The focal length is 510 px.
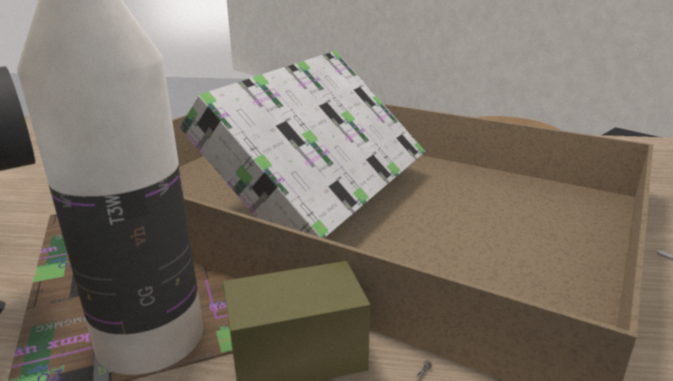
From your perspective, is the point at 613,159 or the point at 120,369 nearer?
the point at 120,369

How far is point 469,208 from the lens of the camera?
2.098 feet

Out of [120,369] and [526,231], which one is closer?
[120,369]

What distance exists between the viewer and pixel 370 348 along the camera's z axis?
42.7 centimetres

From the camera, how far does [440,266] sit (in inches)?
20.67

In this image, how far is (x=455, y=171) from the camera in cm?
74.5

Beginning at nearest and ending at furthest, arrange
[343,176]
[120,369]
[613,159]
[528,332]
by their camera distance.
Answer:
1. [528,332]
2. [120,369]
3. [343,176]
4. [613,159]

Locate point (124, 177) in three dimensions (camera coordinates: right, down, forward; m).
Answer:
(-0.138, -0.009, 0.333)

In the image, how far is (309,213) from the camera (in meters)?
0.51

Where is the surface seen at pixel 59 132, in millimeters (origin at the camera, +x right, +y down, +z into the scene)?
(-170, -36, 314)

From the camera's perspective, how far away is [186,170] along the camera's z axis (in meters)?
0.75

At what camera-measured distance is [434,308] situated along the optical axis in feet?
1.31

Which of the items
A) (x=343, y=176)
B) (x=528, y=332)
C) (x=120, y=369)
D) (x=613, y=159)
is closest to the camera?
(x=528, y=332)

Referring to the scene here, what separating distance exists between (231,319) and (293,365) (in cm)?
6.0

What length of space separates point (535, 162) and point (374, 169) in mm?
253

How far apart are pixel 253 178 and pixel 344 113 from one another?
7.04 inches

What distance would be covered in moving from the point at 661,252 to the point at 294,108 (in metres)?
0.43

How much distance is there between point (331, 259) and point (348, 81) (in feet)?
1.08

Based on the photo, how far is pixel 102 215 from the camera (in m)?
0.34

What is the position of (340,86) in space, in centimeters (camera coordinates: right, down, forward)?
(0.6, -13.7, 67.4)

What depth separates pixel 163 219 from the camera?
0.36 metres

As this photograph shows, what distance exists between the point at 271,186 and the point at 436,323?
207mm
